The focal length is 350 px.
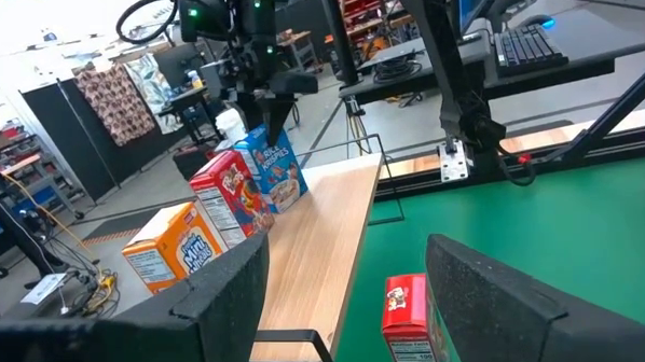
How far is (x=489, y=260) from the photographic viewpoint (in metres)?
0.085

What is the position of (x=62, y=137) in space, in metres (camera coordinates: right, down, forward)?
(-3.441, -0.577, 4.523)

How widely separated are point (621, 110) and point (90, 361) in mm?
728

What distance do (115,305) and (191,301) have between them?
286.0 centimetres

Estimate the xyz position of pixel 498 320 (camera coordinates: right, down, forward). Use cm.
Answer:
(3.6, 2.8, 7.0)

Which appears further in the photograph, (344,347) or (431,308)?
(344,347)

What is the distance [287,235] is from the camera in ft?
1.563

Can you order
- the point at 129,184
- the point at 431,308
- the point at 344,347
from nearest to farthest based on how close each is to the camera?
the point at 431,308 → the point at 344,347 → the point at 129,184

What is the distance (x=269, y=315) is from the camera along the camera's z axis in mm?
353

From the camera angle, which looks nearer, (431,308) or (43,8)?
(431,308)

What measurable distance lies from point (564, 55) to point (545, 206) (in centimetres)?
54.5

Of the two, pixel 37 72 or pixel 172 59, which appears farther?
pixel 37 72

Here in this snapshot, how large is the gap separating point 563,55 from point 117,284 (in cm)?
302.4

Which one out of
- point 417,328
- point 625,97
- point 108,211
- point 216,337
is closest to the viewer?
point 216,337

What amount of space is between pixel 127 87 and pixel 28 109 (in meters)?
1.390

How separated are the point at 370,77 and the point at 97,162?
16.464 feet

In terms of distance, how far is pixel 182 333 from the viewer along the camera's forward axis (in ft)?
0.173

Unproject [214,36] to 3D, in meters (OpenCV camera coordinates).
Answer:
(-0.149, -0.199, 0.480)

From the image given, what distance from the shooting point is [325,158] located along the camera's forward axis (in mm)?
3314

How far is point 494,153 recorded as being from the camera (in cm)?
65.9

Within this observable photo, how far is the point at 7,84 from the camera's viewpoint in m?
4.276

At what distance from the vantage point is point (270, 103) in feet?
1.608

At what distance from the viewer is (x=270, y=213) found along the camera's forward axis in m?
0.516
